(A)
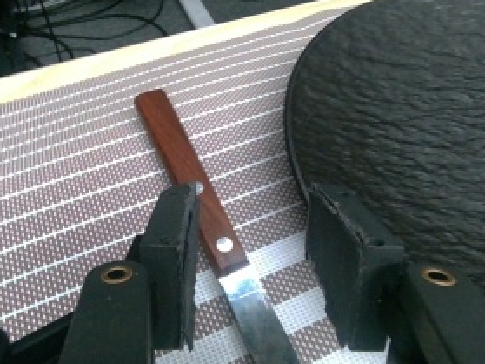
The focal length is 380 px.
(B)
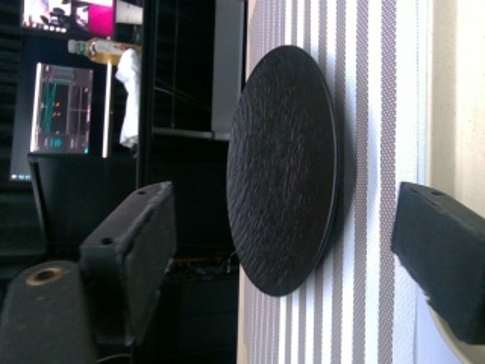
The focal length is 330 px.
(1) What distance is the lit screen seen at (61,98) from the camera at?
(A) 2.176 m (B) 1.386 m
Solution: B
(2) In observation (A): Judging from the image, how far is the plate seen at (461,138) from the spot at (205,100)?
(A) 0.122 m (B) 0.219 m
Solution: A
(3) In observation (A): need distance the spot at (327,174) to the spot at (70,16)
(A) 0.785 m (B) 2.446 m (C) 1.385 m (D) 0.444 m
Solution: C
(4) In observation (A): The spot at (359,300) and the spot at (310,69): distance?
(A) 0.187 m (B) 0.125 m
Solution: B
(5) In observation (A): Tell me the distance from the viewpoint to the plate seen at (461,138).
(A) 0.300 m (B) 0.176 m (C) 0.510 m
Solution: B
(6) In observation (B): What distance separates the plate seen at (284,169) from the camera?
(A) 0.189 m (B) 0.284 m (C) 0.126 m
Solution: B
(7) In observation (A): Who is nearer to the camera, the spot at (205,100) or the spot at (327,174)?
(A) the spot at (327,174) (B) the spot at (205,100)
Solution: A
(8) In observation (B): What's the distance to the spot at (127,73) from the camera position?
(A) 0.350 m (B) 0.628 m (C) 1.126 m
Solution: C
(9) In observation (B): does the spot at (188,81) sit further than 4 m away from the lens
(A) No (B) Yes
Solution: A
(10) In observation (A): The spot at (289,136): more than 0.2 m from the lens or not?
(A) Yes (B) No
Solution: B
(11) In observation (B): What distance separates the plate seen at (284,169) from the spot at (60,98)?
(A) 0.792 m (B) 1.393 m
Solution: B
